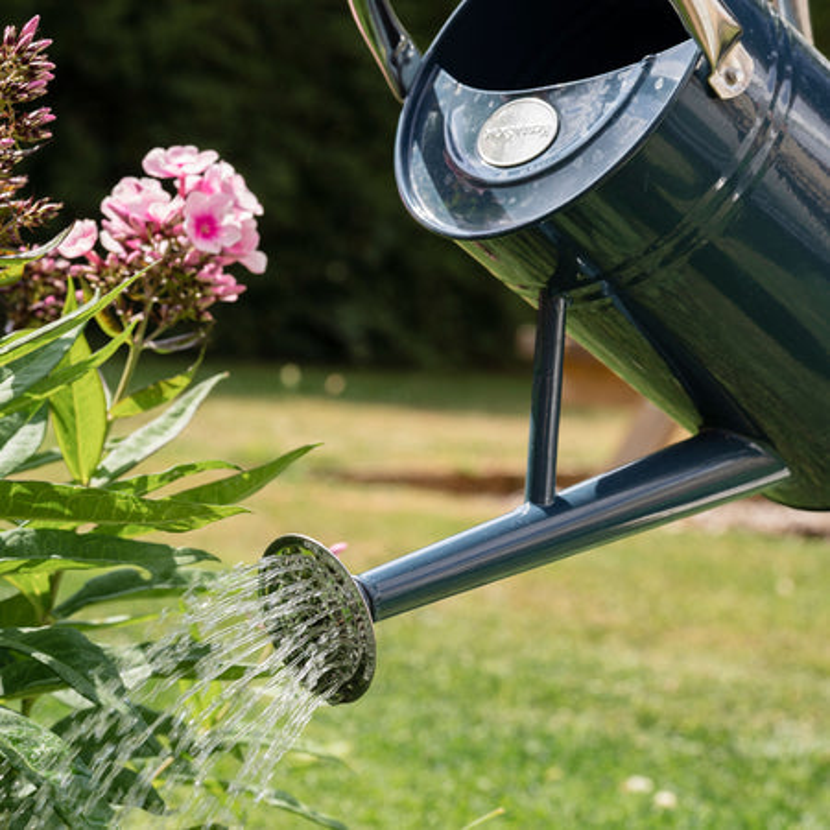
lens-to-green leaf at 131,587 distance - 98 cm
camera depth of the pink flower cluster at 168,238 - 100 cm
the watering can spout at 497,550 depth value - 90 cm
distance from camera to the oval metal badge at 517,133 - 92 cm
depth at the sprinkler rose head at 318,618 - 88 cm
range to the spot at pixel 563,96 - 92 cm
